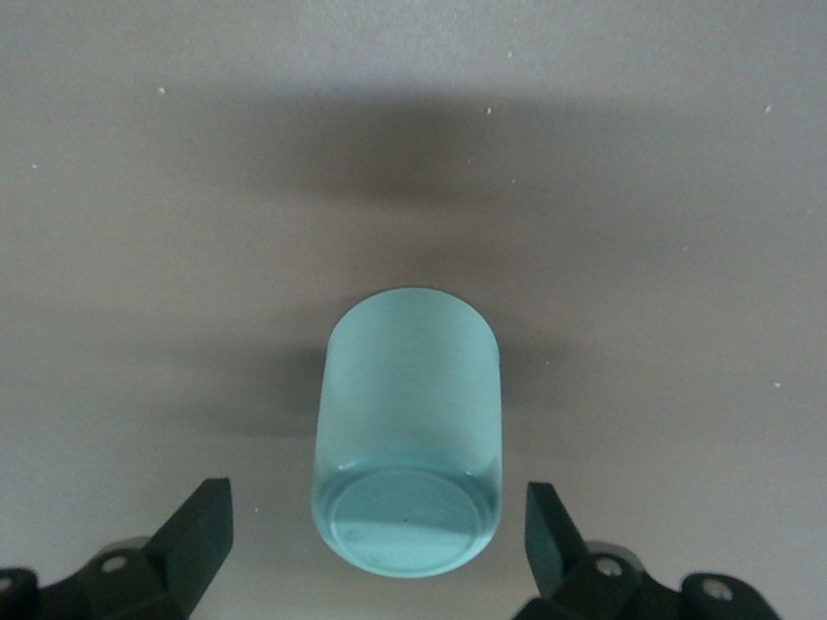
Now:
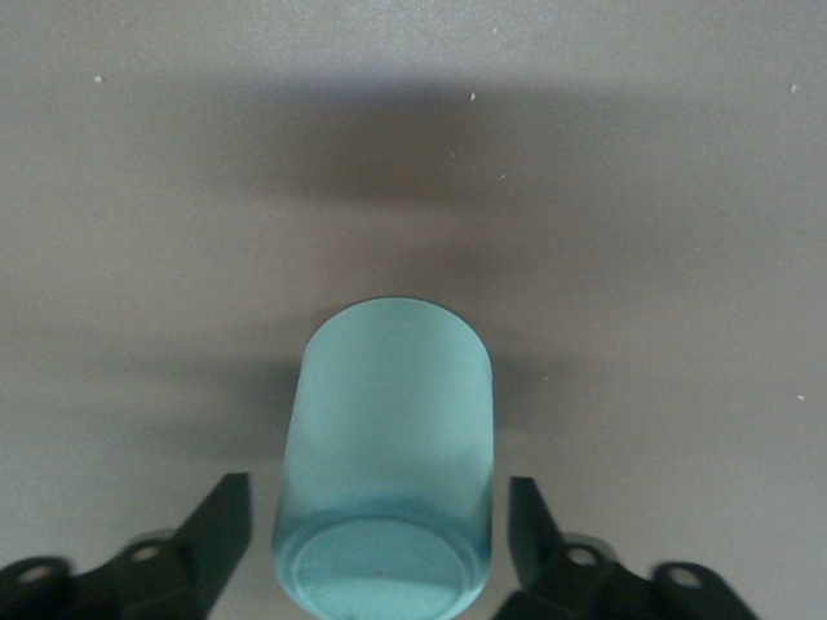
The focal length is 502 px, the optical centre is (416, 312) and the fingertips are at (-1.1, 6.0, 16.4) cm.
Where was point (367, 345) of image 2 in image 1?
[390, 329]
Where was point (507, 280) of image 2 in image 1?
[514, 273]
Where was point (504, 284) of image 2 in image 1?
[512, 277]
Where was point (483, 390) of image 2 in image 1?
[492, 372]
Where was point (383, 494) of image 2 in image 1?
[408, 450]
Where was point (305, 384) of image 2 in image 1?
[332, 365]
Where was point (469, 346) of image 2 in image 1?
[479, 332]
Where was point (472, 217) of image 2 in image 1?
[483, 217]
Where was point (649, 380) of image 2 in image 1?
[642, 366]
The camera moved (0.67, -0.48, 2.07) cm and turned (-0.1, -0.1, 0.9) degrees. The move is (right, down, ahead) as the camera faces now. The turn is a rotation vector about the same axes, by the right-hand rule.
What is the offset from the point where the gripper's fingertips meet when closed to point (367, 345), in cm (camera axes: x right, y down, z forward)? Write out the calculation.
Same point in image 1: (390, 329)
Lens distortion: small
With the camera's turn undone = (390, 329) rotated by (0.1, 0.1, -0.9) degrees = (391, 329)
Parallax in x = 391 - 367 = 24 px
Pixels from centre = 391 - 416 = -25 px
Depth = (focal length * move right - pixels from centre * move ahead) / parallax = (502 * 0.67 - (-25) * 2.07) / 24 = (336.34 - (-51.75)) / 24 = 388.09 / 24 = 16.2 cm
Right of the camera = (x - centre x) * depth / focal length = (367 - 416) * 16.2 / 502 = -1.6 cm
Down from the camera = (y - centre y) * depth / focal length = (345 - 312) * 16.2 / 502 = 1.1 cm
From the fingertips = (right, down, depth) - fingertips = (-1.6, 1.1, 16.2) - (-1.1, 6.0, 16.4) = (-0.5, -4.9, -0.2) cm
Would the fingertips close on that exact spot? no
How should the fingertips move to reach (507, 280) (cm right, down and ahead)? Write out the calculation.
Same point in image 1: (514, 273)
Lens distortion: small
With the camera's turn undone = (514, 273) rotated by (0.1, 0.1, -0.9) degrees = (514, 271)
Parallax in y = 271 - 280 = -9 px, too small to triangulate
Estimated depth ≈ 17.5 cm
Right of the camera = (x - centre x) * depth / focal length = (507 - 416) * 17.5 / 502 = 3.2 cm
Down from the camera = (y - centre y) * depth / focal length = (280 - 312) * 17.5 / 502 = -1.1 cm
From the fingertips = (right, down, depth) - fingertips = (3.2, -1.1, 17.5) - (-1.1, 6.0, 16.4) = (4.3, -7.1, 1.1) cm
Would the fingertips close on that exact spot? no
